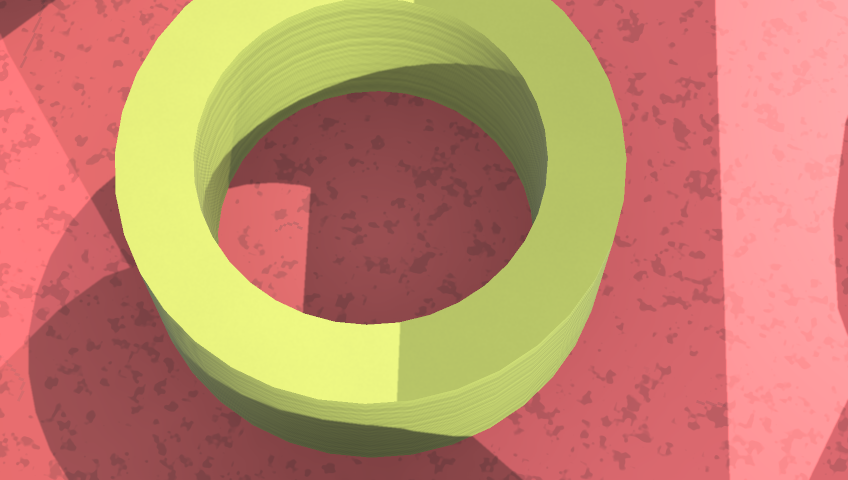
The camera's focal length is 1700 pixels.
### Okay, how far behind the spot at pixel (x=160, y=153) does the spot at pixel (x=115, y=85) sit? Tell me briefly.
The spot at pixel (x=115, y=85) is 59 mm farther back.

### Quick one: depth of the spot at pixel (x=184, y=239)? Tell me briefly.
About 358 mm.

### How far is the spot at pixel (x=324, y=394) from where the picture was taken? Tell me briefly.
I'd estimate 346 mm.

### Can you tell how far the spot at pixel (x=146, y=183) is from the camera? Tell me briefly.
362 mm, roughly.

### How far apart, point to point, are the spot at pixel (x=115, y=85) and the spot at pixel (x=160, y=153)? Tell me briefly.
Close to 65 mm.

